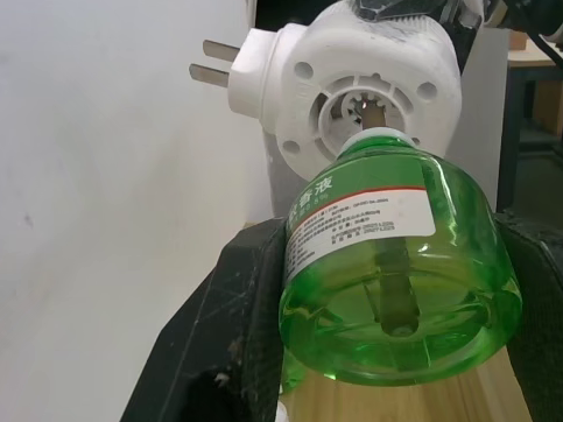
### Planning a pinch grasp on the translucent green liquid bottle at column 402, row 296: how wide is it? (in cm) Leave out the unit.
3.8

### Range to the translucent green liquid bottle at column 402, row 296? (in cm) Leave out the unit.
7.1

